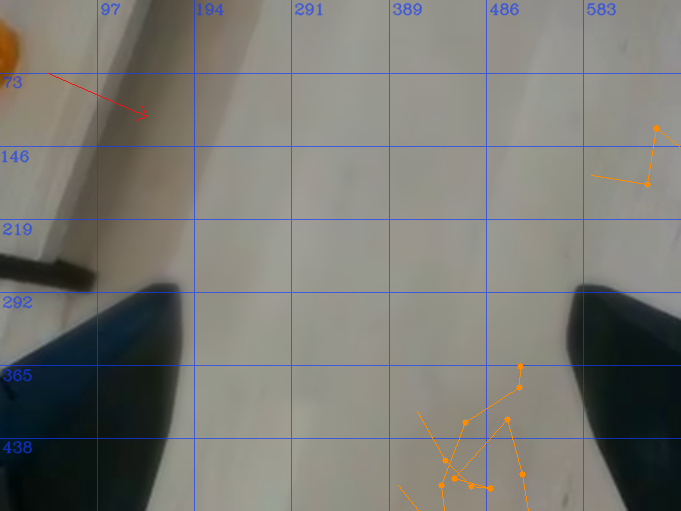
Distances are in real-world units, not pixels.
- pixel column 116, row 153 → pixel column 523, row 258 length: 8 inches.
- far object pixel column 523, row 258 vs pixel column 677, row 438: Pixel column 523, row 258.
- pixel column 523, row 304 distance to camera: 12 inches.
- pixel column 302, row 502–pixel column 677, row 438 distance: 11 inches.
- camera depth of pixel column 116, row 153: 15 inches.
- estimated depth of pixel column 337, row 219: 14 inches.
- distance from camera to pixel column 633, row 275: 12 inches.
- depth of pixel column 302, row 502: 13 inches.
